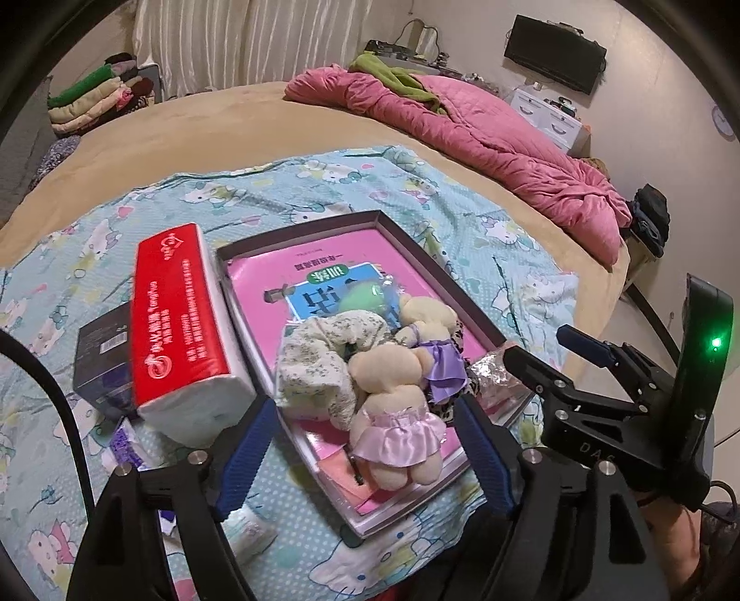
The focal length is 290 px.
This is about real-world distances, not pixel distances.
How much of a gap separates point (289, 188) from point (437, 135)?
1.619 feet

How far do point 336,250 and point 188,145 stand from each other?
0.56 metres

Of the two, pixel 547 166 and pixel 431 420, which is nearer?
pixel 431 420

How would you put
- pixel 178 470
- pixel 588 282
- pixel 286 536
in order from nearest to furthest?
pixel 178 470
pixel 286 536
pixel 588 282

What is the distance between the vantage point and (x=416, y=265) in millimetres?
345

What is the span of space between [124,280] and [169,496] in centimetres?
34.7

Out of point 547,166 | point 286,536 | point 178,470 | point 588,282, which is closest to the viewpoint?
point 178,470

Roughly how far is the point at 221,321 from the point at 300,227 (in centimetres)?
18.4

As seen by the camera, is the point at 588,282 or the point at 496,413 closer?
the point at 496,413

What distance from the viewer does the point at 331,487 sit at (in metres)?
0.17

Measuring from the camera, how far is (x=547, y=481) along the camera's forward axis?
6.1 cm

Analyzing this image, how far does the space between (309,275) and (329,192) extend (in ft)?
0.64

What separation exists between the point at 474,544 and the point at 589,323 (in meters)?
0.41

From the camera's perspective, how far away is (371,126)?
2.338 feet

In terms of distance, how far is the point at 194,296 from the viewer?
0.17m

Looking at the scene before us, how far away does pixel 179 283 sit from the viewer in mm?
177

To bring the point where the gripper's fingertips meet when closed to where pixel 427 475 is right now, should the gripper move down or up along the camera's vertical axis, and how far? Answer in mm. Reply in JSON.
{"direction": "down", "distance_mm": 67}

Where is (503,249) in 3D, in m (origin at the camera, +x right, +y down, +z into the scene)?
(0.224, -0.121, 0.418)

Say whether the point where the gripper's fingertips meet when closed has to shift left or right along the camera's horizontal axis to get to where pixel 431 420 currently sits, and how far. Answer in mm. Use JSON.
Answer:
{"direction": "right", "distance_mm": 45}

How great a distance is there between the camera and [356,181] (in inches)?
18.45

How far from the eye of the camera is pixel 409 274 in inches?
13.43

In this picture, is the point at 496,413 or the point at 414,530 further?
the point at 496,413

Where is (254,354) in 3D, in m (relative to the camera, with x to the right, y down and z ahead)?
(-0.104, 0.029, 0.245)

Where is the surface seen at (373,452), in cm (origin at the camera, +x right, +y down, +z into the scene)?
(0.4, 8.2, 16.7)

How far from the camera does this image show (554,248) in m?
0.48

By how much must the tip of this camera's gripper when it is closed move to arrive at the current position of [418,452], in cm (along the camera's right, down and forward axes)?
(3.3, 4.8, 3.7)

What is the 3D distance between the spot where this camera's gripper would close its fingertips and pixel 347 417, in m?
0.07
